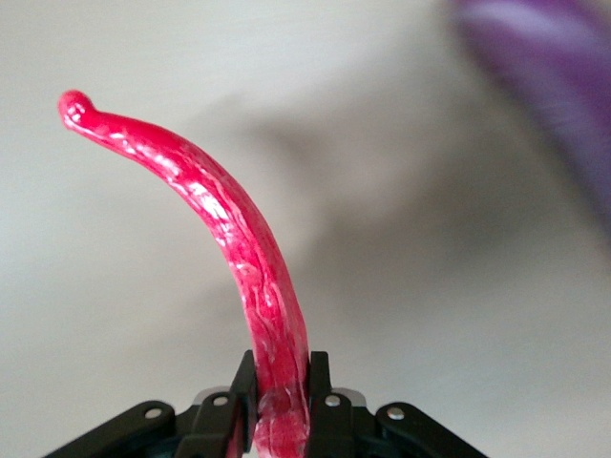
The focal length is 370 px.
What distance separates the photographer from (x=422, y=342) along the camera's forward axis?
0.24 metres

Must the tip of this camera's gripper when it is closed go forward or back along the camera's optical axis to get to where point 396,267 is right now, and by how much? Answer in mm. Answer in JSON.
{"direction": "forward", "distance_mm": 61}

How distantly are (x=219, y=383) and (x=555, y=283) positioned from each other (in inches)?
9.24

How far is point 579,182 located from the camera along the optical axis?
19.4cm

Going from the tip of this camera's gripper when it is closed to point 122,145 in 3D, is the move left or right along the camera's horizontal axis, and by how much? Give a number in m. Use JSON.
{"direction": "left", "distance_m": 0.051}

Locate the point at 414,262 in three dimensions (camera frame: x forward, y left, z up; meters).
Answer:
(0.223, -0.064, -0.018)

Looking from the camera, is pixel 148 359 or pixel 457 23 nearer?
pixel 457 23

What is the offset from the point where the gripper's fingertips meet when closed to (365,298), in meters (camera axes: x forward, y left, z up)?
(0.071, -0.046, 0.021)

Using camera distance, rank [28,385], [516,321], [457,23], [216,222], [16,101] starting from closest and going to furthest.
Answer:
[216,222]
[457,23]
[16,101]
[516,321]
[28,385]

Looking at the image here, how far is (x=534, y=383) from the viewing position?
251 millimetres

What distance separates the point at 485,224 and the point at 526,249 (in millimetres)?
30

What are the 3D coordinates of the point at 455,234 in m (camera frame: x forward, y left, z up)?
(0.214, -0.085, -0.001)

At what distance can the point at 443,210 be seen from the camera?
0.21 meters

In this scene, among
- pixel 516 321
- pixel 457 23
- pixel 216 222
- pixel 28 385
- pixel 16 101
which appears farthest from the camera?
pixel 28 385

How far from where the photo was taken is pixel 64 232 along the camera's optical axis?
0.765ft

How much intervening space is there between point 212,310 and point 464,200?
172 mm

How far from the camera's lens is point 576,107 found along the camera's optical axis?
0.579ft

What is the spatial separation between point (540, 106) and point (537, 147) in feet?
0.07

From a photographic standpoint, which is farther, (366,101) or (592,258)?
(592,258)

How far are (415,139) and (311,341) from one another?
145mm

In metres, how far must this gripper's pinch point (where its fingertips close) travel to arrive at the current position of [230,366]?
0.12

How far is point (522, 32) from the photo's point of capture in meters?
0.17

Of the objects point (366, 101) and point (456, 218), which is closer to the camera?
point (366, 101)

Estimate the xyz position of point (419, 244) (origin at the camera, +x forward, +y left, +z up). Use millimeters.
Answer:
(218, -66, -7)

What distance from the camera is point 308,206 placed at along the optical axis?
0.703 feet

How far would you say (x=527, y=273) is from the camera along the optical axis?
0.22 meters

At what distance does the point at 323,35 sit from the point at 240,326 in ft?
0.60
